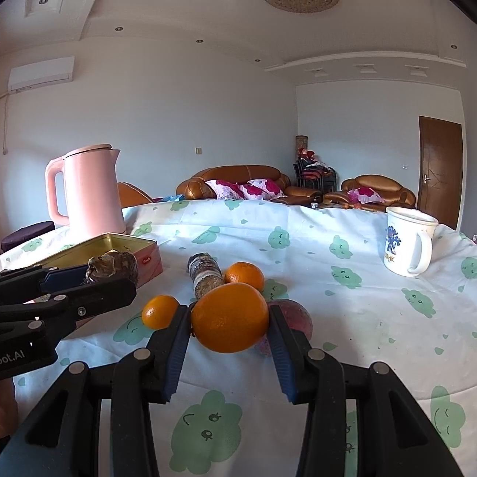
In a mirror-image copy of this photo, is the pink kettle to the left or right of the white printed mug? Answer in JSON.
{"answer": "right"}
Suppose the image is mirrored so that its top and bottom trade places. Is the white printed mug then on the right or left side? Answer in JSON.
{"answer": "right"}
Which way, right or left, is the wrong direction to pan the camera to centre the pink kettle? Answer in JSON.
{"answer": "right"}
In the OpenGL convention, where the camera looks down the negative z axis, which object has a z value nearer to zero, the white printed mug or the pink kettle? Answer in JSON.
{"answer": "the white printed mug"}
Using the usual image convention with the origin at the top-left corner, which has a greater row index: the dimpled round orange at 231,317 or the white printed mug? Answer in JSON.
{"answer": "the dimpled round orange"}
